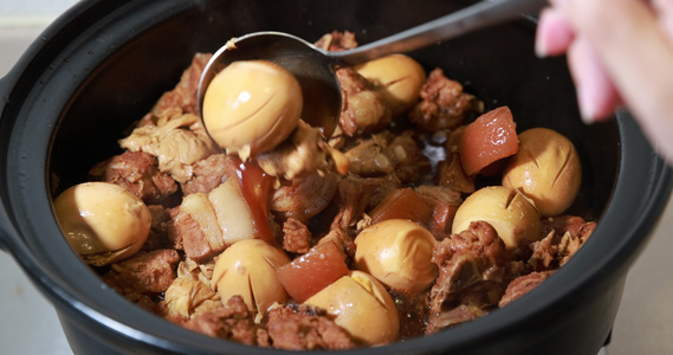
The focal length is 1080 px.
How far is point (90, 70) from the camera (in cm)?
56.4
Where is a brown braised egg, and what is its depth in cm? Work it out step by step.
Pixel: (102, 221)
Edge pixels: (54, 201), (146, 239)
Size in pixels = √((146 − 54)² + (239 − 201)²) = 100 px
True size ≈ 4.9 cm
Distance = focal length × true size ÷ size in pixels = 1080 × 4.9 ÷ 100 = 52.9 cm
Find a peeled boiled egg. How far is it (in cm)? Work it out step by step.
Pixel: (252, 107)
Edge pixels: (208, 133), (296, 79)
Size in pixels = √((296 − 208)² + (133 − 79)²) = 103 px
True size ≈ 4.8 cm
Distance = focal length × true size ÷ size in pixels = 1080 × 4.8 ÷ 103 = 50.3 cm
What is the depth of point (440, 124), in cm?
63.7
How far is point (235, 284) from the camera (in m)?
0.515
